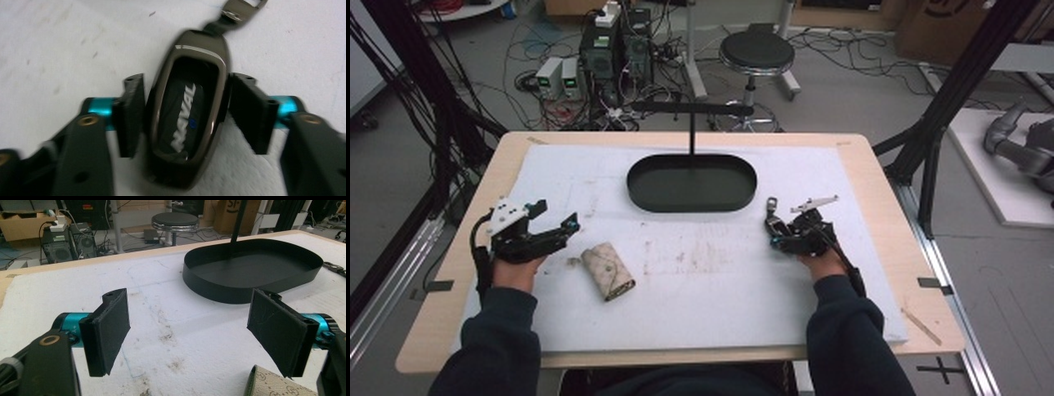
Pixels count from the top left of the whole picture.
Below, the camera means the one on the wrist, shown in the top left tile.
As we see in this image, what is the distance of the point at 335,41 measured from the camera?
0.125 m

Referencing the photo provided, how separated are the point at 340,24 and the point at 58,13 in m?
0.208

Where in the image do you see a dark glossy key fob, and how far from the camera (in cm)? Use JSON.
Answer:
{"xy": [186, 81], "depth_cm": 9.6}

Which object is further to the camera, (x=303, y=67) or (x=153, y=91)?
(x=303, y=67)

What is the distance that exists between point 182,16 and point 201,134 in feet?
0.298

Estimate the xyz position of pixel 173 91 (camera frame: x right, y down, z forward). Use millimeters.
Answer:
(0, -3, 94)

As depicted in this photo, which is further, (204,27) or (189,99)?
(204,27)

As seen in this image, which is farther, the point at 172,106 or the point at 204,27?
the point at 204,27

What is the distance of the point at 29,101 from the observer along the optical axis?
11.0 centimetres

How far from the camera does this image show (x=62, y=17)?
5.24 inches

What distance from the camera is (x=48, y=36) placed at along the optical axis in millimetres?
127

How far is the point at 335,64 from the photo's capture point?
0.118m

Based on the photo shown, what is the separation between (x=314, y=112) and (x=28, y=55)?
0.611ft

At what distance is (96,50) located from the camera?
0.123m

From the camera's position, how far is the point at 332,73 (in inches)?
4.57

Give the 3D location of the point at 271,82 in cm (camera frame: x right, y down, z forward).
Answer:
(6.3, -1.0, 11.4)

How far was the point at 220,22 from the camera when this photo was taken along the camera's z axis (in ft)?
0.421

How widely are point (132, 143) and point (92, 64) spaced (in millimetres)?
68
